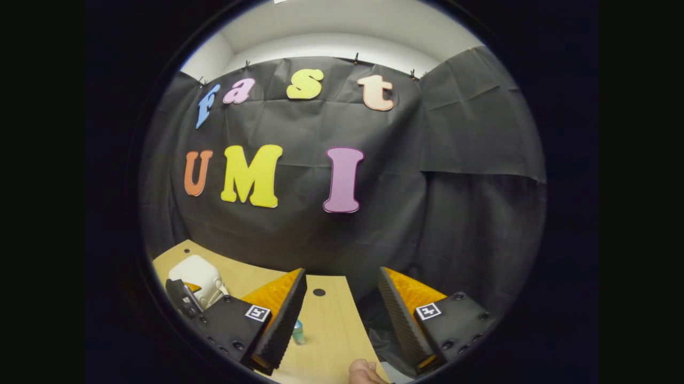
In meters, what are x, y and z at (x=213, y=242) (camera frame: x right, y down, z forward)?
(-0.761, 0.315, 0.713)

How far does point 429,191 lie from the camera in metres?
0.839

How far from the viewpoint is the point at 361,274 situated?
789 millimetres

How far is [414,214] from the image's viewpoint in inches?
32.46

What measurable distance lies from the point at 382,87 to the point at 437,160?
575 mm

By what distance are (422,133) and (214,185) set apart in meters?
1.225

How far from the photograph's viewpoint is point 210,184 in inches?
27.80

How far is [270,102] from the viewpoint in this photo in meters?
0.703

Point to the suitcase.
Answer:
(194, 274)

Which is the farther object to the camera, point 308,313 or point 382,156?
point 382,156

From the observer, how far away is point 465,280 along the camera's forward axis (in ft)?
1.753

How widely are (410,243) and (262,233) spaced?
76.0cm

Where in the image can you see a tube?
[297,331]

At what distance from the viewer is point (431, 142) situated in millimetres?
792

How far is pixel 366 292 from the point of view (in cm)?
80.2

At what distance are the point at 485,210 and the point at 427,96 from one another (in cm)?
82.9

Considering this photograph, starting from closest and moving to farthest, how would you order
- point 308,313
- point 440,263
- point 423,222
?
point 308,313 < point 440,263 < point 423,222

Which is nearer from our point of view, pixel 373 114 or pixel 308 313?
pixel 308 313

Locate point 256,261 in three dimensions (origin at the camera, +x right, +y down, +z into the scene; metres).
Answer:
(-0.454, 0.386, 0.718)
